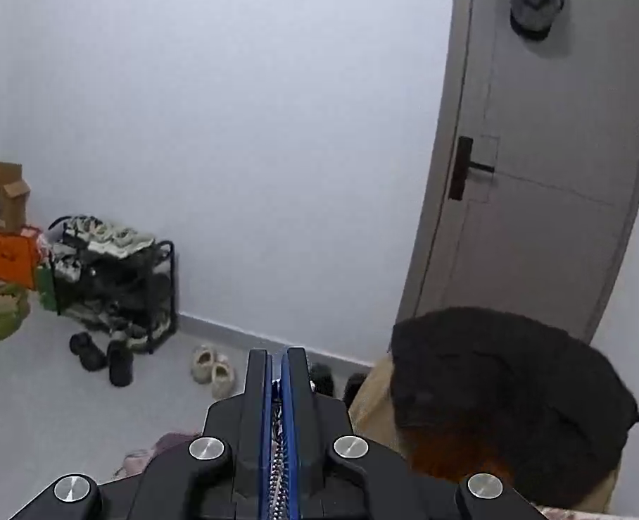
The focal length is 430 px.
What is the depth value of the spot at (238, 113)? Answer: Around 1.61 metres
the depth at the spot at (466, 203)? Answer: Around 1.55 metres
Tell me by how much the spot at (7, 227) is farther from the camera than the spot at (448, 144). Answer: Around 0.49 metres
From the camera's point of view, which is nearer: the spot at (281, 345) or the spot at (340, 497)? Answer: The spot at (340, 497)
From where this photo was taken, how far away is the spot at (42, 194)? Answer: Around 1.98 metres
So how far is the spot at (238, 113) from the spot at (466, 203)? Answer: Around 0.94 metres
